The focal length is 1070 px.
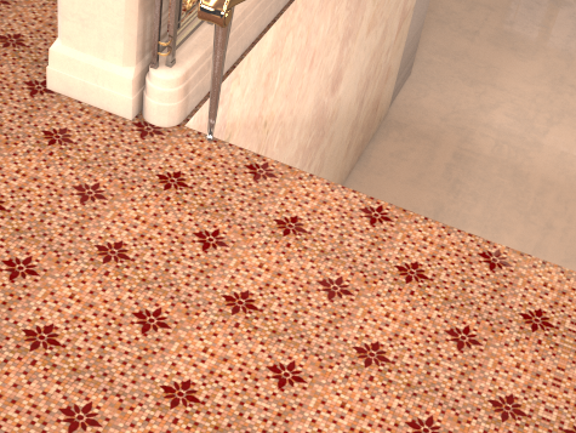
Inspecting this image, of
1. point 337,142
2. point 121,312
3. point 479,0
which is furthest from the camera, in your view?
point 479,0

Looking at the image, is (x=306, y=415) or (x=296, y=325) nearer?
(x=306, y=415)

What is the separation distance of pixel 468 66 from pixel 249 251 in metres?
7.71

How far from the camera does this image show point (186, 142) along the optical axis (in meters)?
5.02

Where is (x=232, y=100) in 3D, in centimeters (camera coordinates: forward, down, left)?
(568, -60, 29)

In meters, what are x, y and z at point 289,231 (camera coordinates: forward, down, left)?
(4.65, 0.07, -0.01)

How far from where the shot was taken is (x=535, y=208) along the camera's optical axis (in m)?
9.99

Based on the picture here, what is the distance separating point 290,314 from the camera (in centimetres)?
427

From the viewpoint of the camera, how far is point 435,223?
15.9ft

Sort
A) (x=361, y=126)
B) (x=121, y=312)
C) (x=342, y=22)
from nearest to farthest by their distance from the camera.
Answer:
(x=121, y=312) → (x=342, y=22) → (x=361, y=126)

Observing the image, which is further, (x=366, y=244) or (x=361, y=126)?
(x=361, y=126)

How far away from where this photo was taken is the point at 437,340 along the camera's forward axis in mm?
4277

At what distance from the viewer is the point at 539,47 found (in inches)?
482

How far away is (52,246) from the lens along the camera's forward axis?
437cm

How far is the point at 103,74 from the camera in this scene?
5.00m

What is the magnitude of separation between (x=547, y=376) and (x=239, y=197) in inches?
61.2

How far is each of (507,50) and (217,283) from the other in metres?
8.49

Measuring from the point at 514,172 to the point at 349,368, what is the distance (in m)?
6.64

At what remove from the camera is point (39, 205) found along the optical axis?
454cm

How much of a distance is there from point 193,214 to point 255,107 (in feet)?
5.34

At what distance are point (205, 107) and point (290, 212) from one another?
86cm

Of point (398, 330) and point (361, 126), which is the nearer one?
point (398, 330)

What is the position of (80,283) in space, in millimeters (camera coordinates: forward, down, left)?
(4235, 265, 811)
